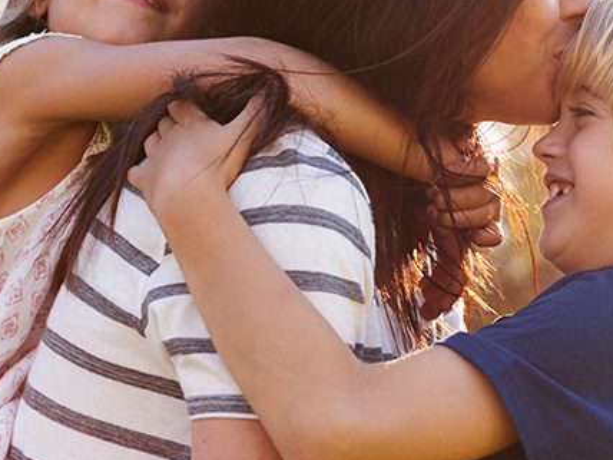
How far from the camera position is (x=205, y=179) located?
76.3 inches

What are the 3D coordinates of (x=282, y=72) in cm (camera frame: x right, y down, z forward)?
(-3, -21, 210)

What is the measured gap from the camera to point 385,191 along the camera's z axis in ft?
7.45

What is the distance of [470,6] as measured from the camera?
214 cm

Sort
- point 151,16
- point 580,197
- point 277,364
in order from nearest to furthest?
point 277,364 → point 580,197 → point 151,16

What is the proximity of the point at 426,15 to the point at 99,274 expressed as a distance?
55 cm

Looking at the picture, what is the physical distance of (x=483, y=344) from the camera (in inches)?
73.0

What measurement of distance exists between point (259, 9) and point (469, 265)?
0.52 metres

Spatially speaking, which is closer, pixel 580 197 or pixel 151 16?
pixel 580 197

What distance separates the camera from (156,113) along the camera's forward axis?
2.19m

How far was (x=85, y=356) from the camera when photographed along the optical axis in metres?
2.04

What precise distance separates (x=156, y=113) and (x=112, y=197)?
0.13 metres

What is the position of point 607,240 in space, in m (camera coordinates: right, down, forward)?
(0.43, 0.01, 2.24)

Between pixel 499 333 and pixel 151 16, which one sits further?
pixel 151 16

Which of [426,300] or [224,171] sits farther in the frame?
[426,300]

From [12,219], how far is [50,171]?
168 mm

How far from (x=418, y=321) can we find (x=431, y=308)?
104 mm

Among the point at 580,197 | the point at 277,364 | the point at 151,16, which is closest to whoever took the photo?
the point at 277,364

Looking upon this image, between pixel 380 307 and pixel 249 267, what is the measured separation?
12.1 inches

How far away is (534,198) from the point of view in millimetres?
3436

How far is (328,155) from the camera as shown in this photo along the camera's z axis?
1.98 meters

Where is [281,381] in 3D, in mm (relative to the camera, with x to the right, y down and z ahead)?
(-28, 171, 1810)

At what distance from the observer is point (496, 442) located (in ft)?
6.05
